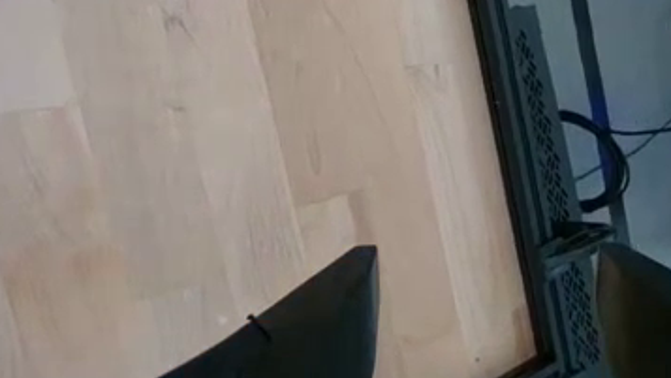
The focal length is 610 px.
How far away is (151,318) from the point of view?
0.32 meters

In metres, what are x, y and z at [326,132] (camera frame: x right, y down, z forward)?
(-0.004, -0.034, 0.364)

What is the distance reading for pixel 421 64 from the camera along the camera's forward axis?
0.39 metres

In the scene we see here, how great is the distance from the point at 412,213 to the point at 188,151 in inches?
5.64

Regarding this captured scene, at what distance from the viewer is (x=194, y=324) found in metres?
0.33

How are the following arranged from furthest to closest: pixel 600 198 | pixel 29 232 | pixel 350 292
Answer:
1. pixel 600 198
2. pixel 29 232
3. pixel 350 292

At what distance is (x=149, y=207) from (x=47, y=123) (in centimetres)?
6.0

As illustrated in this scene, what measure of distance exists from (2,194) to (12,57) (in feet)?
0.20

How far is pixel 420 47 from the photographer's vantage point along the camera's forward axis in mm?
393

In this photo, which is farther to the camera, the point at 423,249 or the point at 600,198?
the point at 600,198

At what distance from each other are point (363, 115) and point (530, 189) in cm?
13.6

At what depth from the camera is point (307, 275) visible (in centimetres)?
35.9

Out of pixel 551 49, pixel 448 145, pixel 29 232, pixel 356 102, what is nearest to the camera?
pixel 29 232

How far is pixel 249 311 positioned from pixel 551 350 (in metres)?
0.22

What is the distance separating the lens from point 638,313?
0.272 ft

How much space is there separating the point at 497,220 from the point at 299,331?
36.6 centimetres

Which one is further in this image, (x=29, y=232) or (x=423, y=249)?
(x=423, y=249)

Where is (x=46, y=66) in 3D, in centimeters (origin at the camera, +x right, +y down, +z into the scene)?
(-13.2, -5.7, 30.2)

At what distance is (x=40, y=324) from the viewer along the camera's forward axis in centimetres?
30.1

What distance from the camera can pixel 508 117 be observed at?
16.10 inches

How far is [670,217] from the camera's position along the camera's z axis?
5.840 ft

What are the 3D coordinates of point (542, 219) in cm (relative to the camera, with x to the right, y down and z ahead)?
(14.8, 2.2, 42.0)

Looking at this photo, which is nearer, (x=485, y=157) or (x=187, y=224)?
(x=187, y=224)
